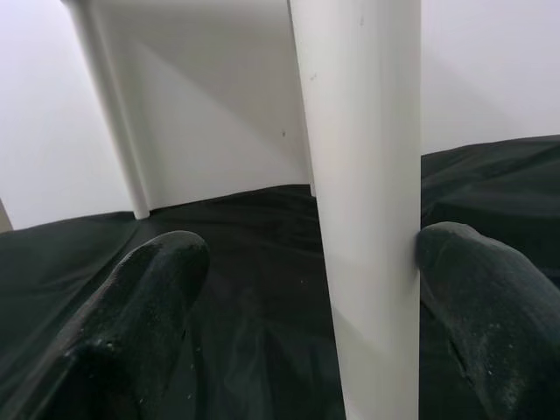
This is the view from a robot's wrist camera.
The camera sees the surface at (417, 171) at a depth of 98 mm.
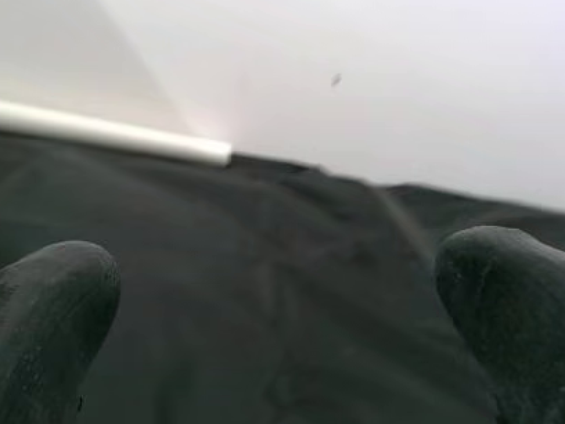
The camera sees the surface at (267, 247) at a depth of 384 mm.
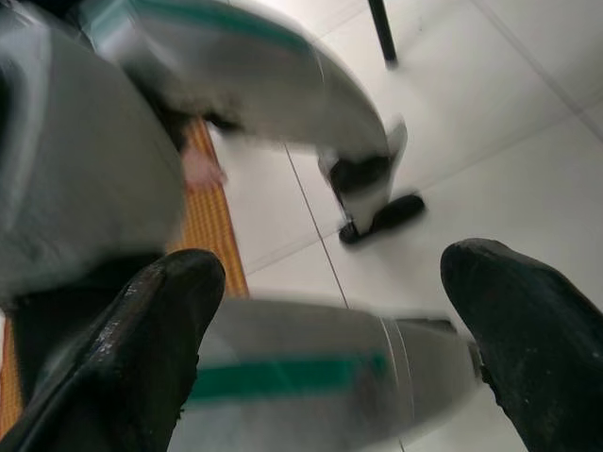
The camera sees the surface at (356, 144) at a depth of 411 mm.
